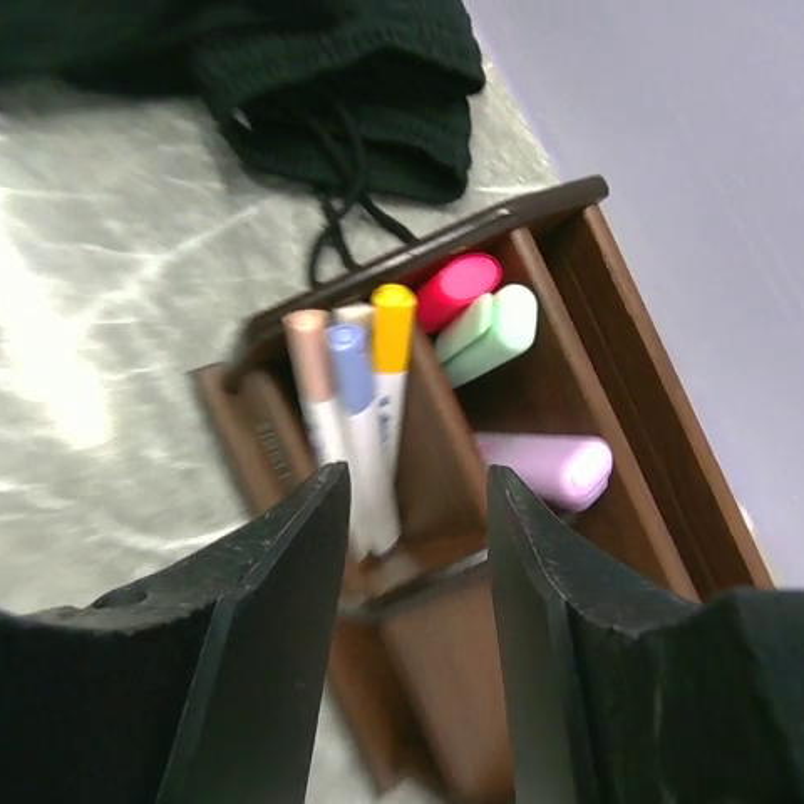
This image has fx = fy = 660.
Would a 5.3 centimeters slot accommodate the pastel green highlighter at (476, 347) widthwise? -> Yes.
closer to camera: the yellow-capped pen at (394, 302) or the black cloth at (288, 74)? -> The yellow-capped pen.
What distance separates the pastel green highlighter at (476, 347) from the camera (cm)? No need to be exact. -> Approximately 22 centimeters.
